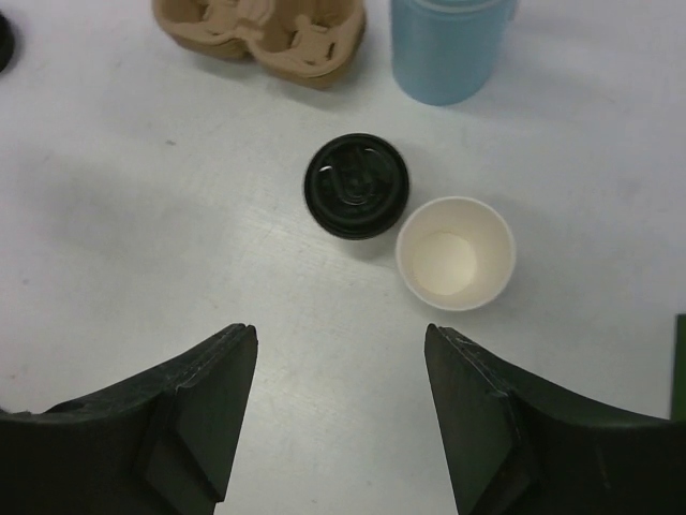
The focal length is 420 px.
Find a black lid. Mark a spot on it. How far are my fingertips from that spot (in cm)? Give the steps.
Where the fingertips would meet: pixel (332, 309), depth ≈ 14.9 cm
Black lid: pixel (356, 179), depth ≈ 33.7 cm
Forward = object depth - fingertip depth = 33.7 - 14.9 = 18.8 cm
Right of the fingertips ≈ 1.5 cm
Down from the fingertips ≈ -8.0 cm
Total distance = √(forward² + right² + down²) = √(18.8² + 1.5² + (-8.0)²) = 20.5 cm
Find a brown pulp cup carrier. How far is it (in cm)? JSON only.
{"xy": [306, 40], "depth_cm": 44.1}
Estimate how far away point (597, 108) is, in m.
0.419
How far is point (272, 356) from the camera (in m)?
0.433
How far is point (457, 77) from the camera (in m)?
0.391
